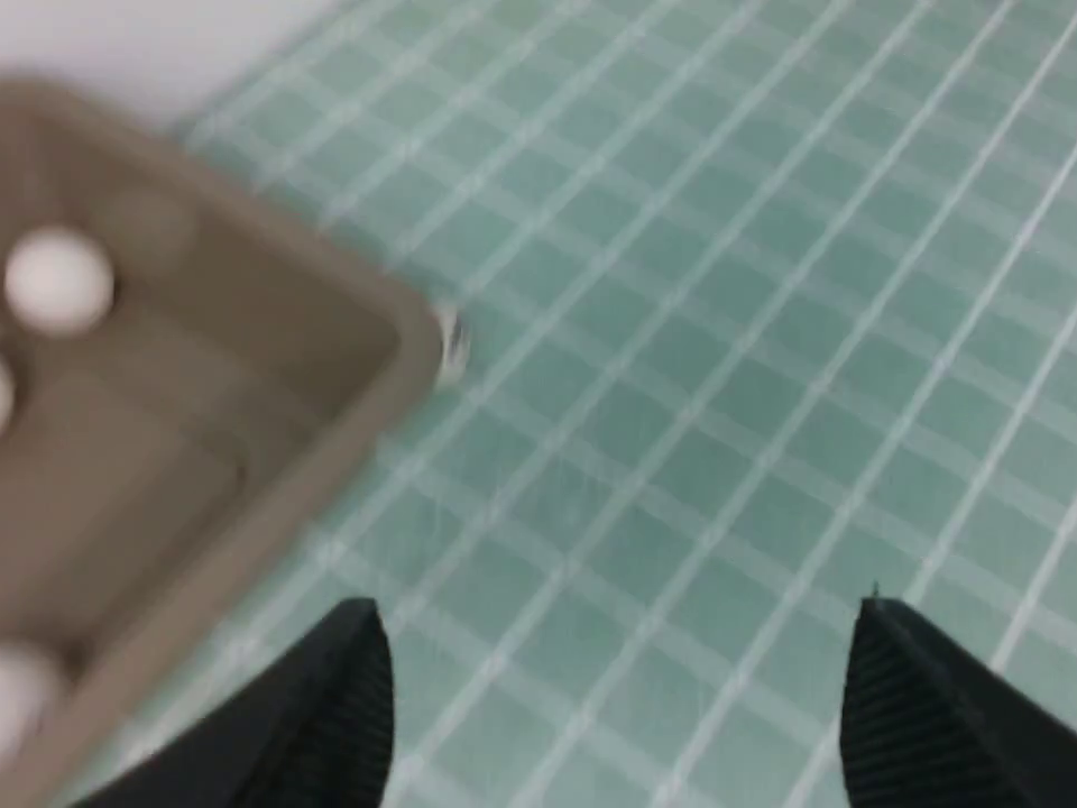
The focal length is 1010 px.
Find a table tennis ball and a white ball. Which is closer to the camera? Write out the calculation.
Table tennis ball: at (5, 688), depth: about 34.4 cm
White ball: at (60, 267), depth: about 40.3 cm
Depths: 34.4 < 40.3
Closer to the camera: table tennis ball
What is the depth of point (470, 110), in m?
0.56
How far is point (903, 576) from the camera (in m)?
0.42
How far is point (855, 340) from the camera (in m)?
0.49
